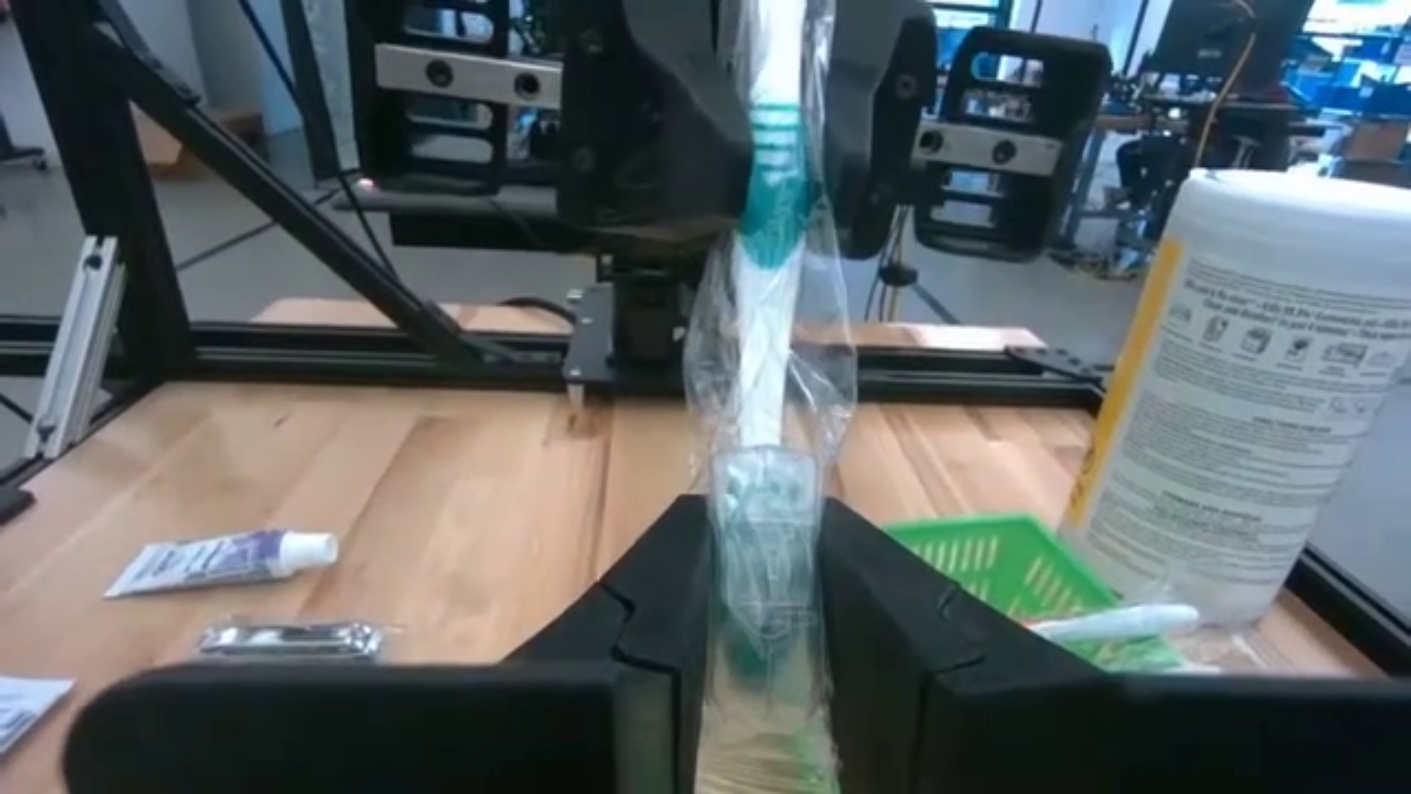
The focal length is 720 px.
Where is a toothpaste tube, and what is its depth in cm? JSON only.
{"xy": [267, 554], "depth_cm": 34.5}
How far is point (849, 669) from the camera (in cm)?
8.0
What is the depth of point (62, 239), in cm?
312.9
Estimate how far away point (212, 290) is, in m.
2.696
